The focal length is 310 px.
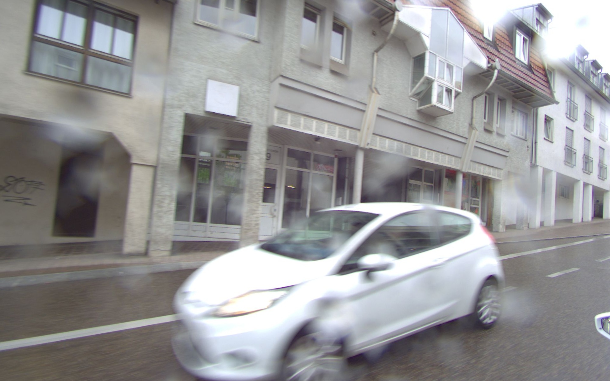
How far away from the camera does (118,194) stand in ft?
32.7

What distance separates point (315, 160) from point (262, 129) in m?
5.54

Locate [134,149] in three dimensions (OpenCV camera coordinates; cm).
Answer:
(-417, -101, 755)

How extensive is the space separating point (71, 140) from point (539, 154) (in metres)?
21.1

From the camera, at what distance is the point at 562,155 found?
18824 mm

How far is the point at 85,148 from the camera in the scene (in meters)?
9.55

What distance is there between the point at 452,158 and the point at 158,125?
10.8 meters

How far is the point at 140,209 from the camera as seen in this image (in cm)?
768

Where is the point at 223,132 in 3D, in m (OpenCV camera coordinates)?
(-2.74, -1.90, 10.24)

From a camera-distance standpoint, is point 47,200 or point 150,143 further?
point 47,200

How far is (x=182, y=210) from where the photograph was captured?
609 inches

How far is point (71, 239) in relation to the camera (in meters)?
9.31

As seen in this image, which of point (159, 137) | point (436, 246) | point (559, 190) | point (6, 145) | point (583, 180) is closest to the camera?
point (436, 246)

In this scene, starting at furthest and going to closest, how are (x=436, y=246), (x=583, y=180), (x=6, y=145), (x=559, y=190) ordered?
(x=559, y=190)
(x=583, y=180)
(x=6, y=145)
(x=436, y=246)

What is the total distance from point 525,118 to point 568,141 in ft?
19.9

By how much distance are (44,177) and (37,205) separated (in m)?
0.81

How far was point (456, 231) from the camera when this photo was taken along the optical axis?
3715 mm

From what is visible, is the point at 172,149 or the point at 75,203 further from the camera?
the point at 75,203

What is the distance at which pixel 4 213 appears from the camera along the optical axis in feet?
28.0

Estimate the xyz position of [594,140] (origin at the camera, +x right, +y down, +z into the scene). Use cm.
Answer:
(2038, -356, 2222)

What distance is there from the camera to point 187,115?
27.2 ft

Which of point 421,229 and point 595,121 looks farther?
point 595,121

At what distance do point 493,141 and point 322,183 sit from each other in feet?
25.6
